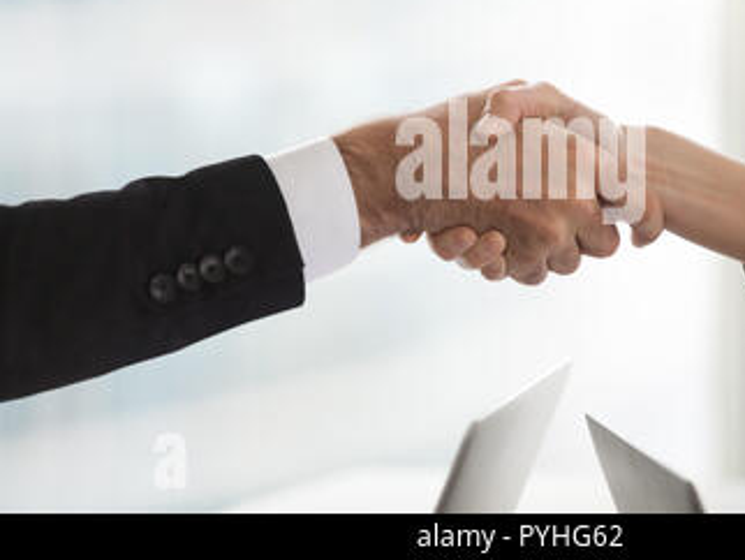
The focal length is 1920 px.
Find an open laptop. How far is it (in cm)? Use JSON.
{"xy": [503, 452], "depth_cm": 155.9}
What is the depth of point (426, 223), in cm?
213.1
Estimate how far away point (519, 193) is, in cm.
215.8
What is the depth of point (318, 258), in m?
1.982
